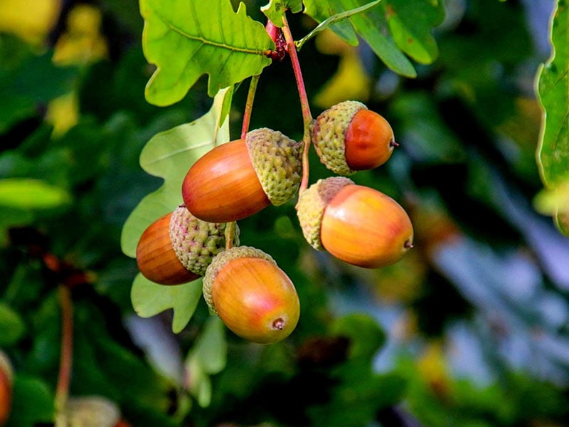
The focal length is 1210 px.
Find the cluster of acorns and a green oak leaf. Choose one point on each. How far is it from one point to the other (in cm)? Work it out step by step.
Cluster of acorns: at (275, 184), depth: about 28.1 cm
Green oak leaf: at (166, 198), depth: about 32.5 cm
Offset across the image: about 3.0 cm
Depth offset = 32.5 - 28.1 = 4.4 cm
Total distance = sqrt(offset across the image^2 + depth offset^2) = sqrt(3.0^2 + 4.4^2) = 5.3 cm
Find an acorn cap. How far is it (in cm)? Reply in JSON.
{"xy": [275, 163], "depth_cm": 28.1}
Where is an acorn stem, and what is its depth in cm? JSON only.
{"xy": [302, 100], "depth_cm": 28.0}
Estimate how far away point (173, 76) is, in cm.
26.3
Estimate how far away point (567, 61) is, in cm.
29.8
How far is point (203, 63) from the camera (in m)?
0.268
